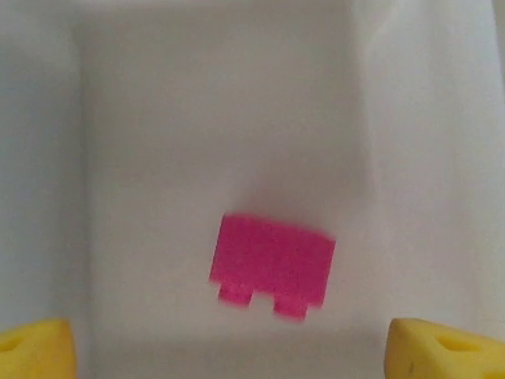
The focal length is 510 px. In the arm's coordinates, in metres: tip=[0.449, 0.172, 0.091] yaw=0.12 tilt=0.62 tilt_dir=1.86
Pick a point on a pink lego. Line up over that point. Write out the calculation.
Pink lego: at (280, 260)
Going straight down, the gripper lands at: (253, 301)
Gap right in the image ≈ 0.009 m
Gap up in the image ≈ 0.012 m
Image right, in the arm's axes = (cos(yaw), sin(yaw)) = (cos(0.12), sin(0.12)) = (0.993, 0.120)
Image up, in the arm's axes = (-sin(yaw), cos(yaw)) = (-0.120, 0.993)
Move = gap right · image right + gap up · image up = 0.009 · (0.993, 0.120) + 0.012 · (-0.120, 0.993) = (0.007, 0.013) m
New position = tip + move = (0.449, 0.172) + (0.007, 0.013) = (0.456, 0.185) m
Distance to move = √(0.007² + 0.013²) = 0.015 m
Lined up before moving (within 0.02 m)? 0.015 < 0.02, so yes
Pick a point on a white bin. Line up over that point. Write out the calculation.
White bin: at (171, 34)
Going straight down, the gripper lands at: (253, 301)
Gap right in the image ≈ -0.029 m
Gap up in the image ≈ 0.090 m
Image right, in the arm's axes = (cos(yaw), sin(yaw)) = (cos(0.12), sin(0.12)) = (0.993, 0.120)
Image up, in the arm's axes = (-sin(yaw), cos(yaw)) = (-0.120, 0.993)
Move = gap right · image right + gap up · image up = -0.029 · (0.993, 0.120) + 0.090 · (-0.120, 0.993) = (-0.040, 0.086) m
New position = tip + move = (0.449, 0.172) + (-0.040, 0.086) = (0.409, 0.258) m
Distance to move = √((-0.040)² + 0.086²) = 0.095 m
Lined up before moving (within 0.02 m)? 0.095 ≥ 0.02, so no
